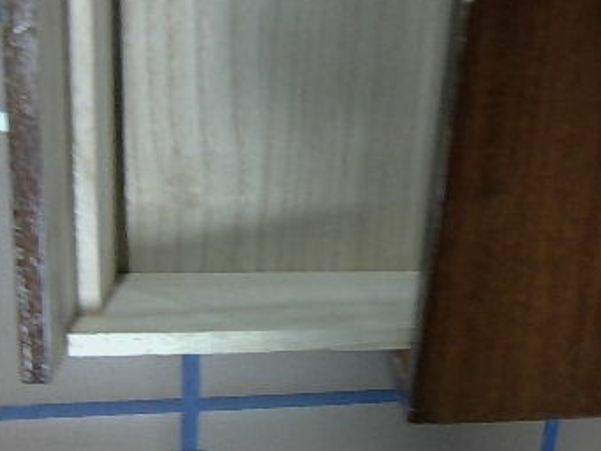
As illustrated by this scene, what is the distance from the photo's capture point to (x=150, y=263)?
0.979 feet

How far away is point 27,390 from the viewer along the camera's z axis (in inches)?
20.75

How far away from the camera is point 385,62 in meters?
0.279

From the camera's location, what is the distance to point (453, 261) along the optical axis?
24.1cm

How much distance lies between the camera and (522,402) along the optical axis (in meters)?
0.258

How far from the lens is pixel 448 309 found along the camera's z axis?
0.246 m

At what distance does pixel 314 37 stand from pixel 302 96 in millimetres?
21

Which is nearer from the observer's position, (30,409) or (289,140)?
(289,140)

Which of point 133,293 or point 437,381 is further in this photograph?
point 133,293

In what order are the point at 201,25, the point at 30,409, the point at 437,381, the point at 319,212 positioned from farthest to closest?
the point at 30,409
the point at 319,212
the point at 201,25
the point at 437,381

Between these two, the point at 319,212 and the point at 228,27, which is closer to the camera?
the point at 228,27

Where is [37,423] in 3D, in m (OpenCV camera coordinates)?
(-0.161, 0.122, 0.536)

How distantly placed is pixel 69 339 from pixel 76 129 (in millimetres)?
65

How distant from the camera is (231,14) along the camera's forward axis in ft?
0.898

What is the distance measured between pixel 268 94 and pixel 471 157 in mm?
85

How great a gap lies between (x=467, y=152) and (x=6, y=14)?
0.126 meters

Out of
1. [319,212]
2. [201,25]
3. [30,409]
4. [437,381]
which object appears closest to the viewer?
[437,381]

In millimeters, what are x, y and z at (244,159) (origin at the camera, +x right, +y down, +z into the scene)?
(-20, -23, 291)

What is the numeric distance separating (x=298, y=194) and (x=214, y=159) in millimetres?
32

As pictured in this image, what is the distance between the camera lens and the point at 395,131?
0.940 ft

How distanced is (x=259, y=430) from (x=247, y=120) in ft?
1.031

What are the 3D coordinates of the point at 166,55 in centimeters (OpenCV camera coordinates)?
(-4.4, -5.7, 27.5)

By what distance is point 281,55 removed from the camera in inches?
11.00
